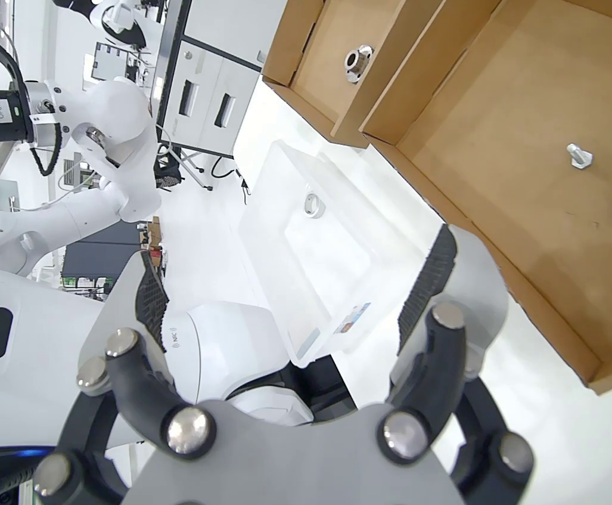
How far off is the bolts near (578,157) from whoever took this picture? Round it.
Approx. 22 centimetres.
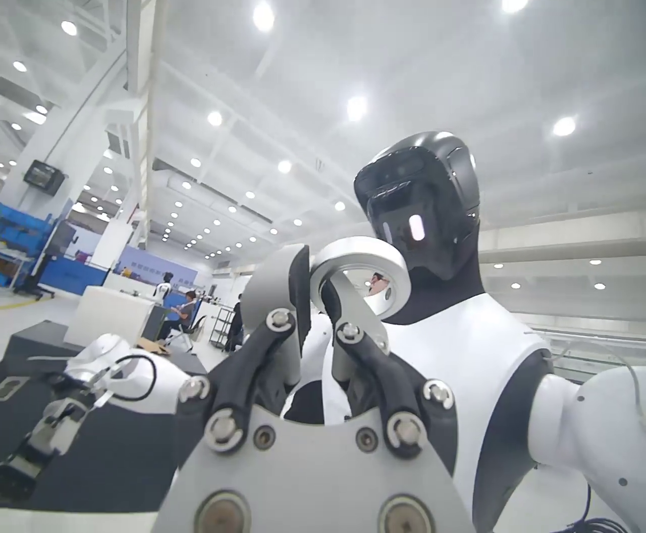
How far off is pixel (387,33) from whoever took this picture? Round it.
Approx. 345 centimetres.
